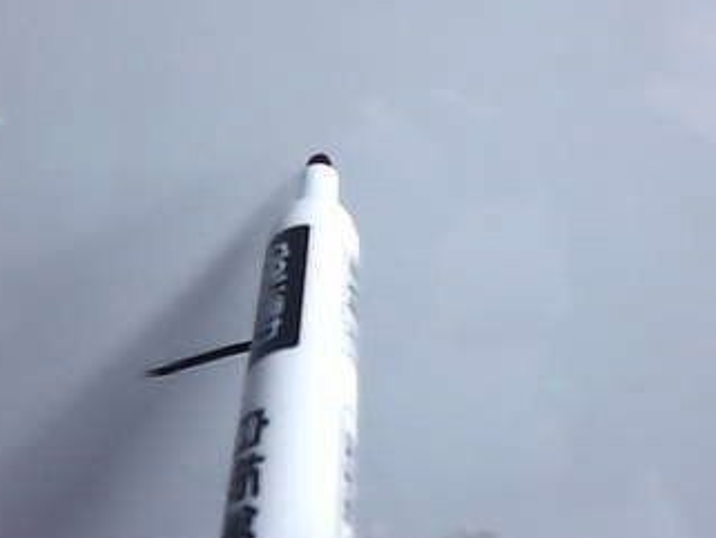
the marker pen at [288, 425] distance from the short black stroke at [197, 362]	10.6 cm
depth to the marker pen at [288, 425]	11.9 cm
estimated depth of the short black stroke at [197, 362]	22.2 cm
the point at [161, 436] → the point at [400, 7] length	10.7 cm
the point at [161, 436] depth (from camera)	22.8 cm
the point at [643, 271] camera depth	20.8 cm
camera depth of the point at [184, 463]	23.0 cm
